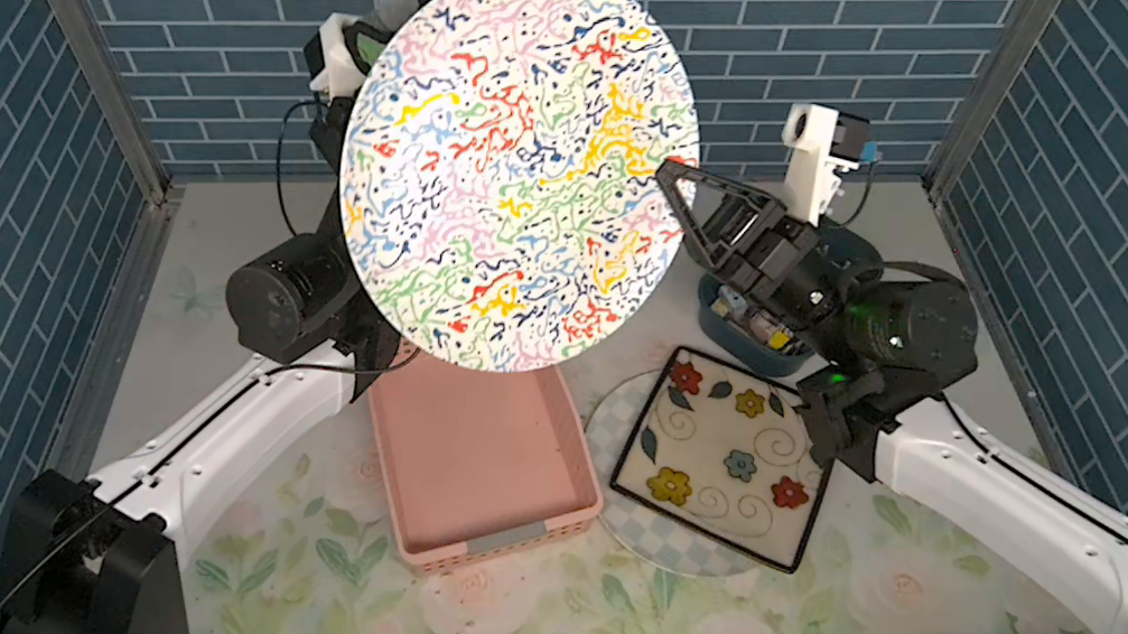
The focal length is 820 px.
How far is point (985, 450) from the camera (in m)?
0.533
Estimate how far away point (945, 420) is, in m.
0.561
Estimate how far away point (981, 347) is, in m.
1.060
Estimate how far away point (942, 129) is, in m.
1.213
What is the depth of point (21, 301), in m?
0.938
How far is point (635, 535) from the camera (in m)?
0.886
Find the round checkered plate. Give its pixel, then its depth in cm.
(674, 542), 88.5 cm
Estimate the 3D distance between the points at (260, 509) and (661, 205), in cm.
59.5
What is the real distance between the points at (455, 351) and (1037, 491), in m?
0.365
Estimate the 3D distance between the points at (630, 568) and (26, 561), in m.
0.599
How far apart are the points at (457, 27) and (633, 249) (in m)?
0.198
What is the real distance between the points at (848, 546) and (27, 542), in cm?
77.7
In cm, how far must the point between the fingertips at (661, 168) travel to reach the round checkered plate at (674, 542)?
49.1
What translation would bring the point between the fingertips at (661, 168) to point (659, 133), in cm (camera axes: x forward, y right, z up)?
-1.2, -0.4, 2.2
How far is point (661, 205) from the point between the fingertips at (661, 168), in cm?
2.6
